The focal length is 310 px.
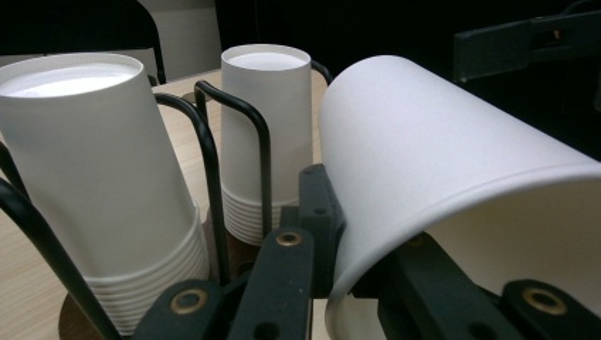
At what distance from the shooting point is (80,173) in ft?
0.398

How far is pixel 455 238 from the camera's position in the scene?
15.4 cm

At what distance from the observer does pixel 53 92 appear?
0.382 feet

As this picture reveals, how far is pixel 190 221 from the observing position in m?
0.175

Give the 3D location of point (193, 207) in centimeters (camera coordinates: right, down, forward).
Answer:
(-6.4, 2.2, 18.3)

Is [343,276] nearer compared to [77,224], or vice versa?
[343,276]

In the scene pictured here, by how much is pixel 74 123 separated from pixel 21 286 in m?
0.180

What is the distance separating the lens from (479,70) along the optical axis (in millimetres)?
158

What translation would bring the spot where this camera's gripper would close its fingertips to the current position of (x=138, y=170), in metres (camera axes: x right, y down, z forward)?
(-0.081, -0.007, 0.022)

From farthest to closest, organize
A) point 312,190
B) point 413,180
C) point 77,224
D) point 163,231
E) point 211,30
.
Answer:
point 211,30 > point 163,231 > point 77,224 > point 312,190 > point 413,180

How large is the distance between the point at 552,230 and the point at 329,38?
3.555 ft

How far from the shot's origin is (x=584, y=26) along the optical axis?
0.464 ft

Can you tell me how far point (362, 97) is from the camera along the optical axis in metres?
0.119

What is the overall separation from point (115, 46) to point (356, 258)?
1.010 metres

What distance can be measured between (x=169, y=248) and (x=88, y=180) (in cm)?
5.5

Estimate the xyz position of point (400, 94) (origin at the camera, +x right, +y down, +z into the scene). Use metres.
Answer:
(0.032, -0.025, 0.100)

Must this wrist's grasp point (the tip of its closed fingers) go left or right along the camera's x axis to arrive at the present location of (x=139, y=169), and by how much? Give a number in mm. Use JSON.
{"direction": "left", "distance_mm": 81}

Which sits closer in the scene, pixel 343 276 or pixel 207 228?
pixel 343 276

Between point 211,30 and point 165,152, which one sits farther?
point 211,30

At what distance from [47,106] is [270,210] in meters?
0.127

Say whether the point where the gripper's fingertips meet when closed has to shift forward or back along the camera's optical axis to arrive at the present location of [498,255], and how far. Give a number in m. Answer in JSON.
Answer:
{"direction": "forward", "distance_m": 0.019}

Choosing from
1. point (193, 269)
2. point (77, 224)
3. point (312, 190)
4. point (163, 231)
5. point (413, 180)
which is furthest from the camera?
point (193, 269)

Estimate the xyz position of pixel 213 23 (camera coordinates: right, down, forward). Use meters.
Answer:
(-0.454, -0.764, 1.594)

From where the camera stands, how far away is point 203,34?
158.7cm

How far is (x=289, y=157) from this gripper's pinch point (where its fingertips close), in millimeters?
91

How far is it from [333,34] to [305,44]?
178 mm

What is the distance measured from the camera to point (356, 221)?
77mm
